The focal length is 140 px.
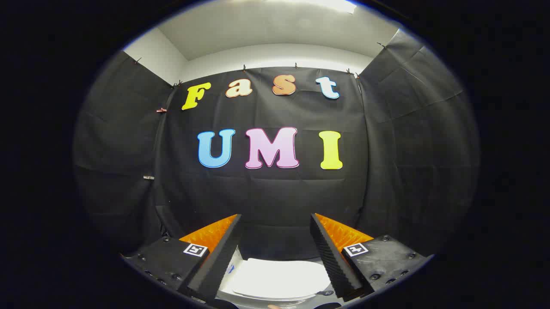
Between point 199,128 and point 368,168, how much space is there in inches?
56.17

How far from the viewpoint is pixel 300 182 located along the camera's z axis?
91.5cm

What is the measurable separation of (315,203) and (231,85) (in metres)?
1.388

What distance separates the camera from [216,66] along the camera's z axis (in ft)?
4.070

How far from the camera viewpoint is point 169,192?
91.3 centimetres

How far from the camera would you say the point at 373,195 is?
87.6 centimetres

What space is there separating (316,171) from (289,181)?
206 mm

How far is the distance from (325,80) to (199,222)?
6.190 feet

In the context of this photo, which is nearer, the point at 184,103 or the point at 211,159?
the point at 211,159

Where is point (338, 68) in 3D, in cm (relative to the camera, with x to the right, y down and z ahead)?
(72.7, -128.6, 125.7)

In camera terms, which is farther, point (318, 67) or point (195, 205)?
point (318, 67)

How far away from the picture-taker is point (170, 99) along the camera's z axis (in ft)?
3.595

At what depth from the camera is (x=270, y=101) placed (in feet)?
3.511

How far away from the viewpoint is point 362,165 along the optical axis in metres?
0.969

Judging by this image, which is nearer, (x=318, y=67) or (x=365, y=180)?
(x=365, y=180)

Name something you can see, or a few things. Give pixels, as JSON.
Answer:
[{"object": "small dark fitting", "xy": [326, 293]}, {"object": "white toilet", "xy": [279, 279]}, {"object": "light", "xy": [335, 5]}]

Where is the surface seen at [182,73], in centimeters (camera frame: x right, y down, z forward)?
(-134.9, -139.0, 122.7)

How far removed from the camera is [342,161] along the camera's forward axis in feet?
3.155
